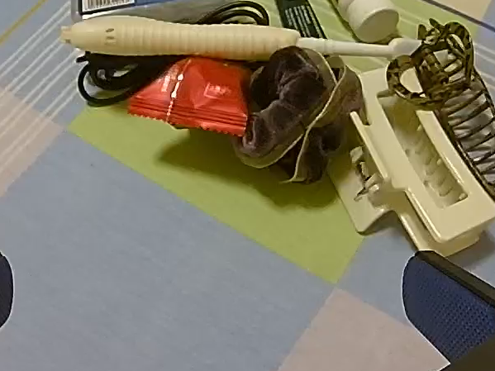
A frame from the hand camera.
If this image were projected onto a thin screen and watched from in front of the screen, would the dark tube appear to the right or left of the white clip?
left
Passing an item from the spot of the dark tube to the spot of the cream wand, which image direction does it move: left or right?
left
For an observer opposite the camera and looking at it, does the dark scrunchie appear to the right of the white clip?
yes
If this photo were printed on clear film and viewed from the back, would the dark scrunchie be on the left or right of the red packet located at (196, 94)?
left
